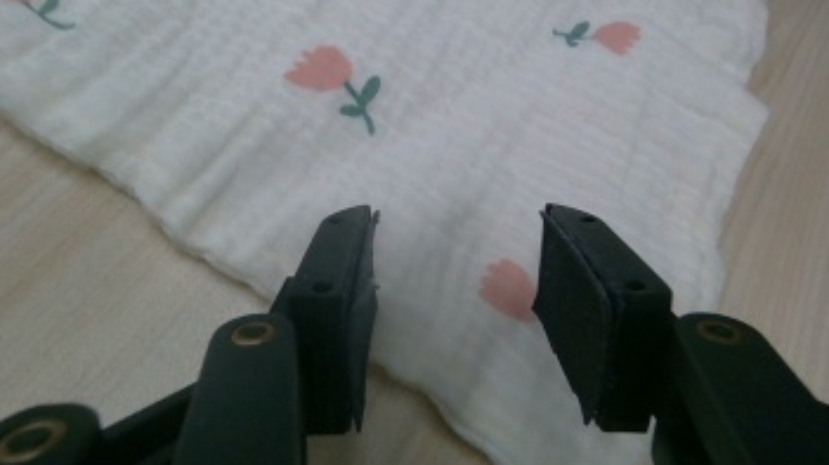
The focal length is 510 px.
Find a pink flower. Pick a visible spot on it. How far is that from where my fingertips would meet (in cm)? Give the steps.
Where the fingertips would meet: at (452, 249), depth ≈ 11.4 cm
Pink flower: at (506, 291), depth ≈ 12.8 cm
Ahead = object depth - fingertip depth = 12.8 - 11.4 = 1.4 cm
Right of the fingertips ≈ 1.5 cm
Down from the fingertips ≈ 1.2 cm
Total distance = sqrt(ahead^2 + right^2 + down^2) = sqrt(1.4^2 + 1.5^2 + 1.2^2) = 2.4 cm
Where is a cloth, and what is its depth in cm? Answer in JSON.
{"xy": [454, 79], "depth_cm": 15.2}
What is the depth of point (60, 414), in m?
0.055
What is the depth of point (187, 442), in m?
0.050
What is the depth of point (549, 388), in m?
0.120
